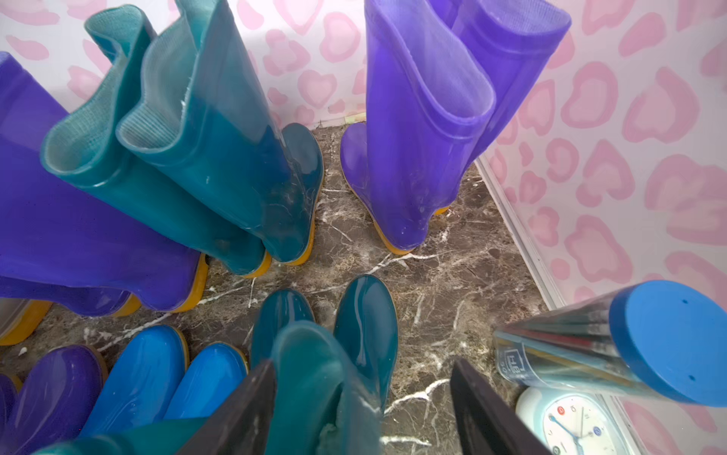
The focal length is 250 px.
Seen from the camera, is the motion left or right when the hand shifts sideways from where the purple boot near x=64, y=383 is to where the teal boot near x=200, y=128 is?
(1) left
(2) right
(2)
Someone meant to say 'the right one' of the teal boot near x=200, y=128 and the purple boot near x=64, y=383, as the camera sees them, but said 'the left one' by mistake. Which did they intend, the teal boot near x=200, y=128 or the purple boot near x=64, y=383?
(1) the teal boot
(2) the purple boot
(1)
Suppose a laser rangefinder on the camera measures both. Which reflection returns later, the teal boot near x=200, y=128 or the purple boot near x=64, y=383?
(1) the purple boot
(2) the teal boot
(1)
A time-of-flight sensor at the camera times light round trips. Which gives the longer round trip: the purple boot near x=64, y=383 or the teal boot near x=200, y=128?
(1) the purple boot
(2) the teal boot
(1)
